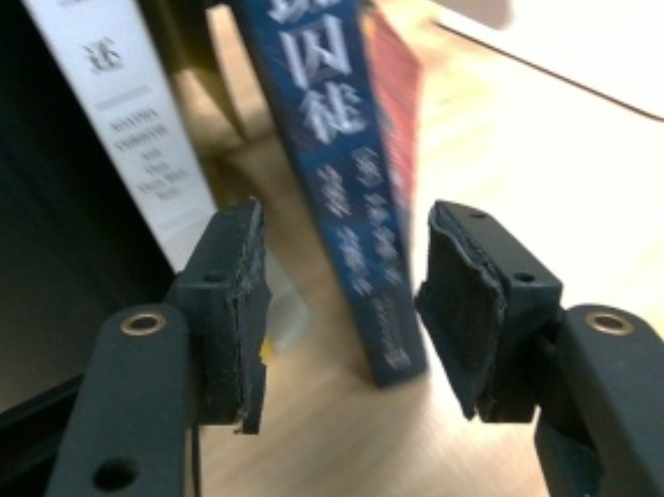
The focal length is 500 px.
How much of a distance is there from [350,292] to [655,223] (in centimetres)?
11.8

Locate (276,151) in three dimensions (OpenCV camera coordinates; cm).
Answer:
(-2.4, -4.2, 21.8)

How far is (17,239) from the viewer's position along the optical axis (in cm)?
7.8

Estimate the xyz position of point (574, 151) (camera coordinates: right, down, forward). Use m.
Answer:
(0.092, -0.037, 0.194)

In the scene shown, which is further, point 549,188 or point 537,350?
point 549,188

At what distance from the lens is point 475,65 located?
0.791ft

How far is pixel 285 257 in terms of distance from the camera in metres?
0.178

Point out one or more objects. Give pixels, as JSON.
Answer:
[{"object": "red-covered book", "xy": [345, 153]}]

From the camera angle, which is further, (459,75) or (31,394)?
(459,75)

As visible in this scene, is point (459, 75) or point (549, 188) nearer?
point (549, 188)

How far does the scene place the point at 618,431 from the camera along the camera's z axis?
0.056 meters

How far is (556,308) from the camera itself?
8.0 cm

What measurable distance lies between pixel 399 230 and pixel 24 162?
67 mm

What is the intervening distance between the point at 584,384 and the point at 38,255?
85 millimetres

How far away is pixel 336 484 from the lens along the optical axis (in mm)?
127

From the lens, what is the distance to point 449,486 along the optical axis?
0.123 metres

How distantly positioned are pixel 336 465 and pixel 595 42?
221 millimetres

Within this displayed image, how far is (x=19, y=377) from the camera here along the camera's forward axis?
0.315 feet
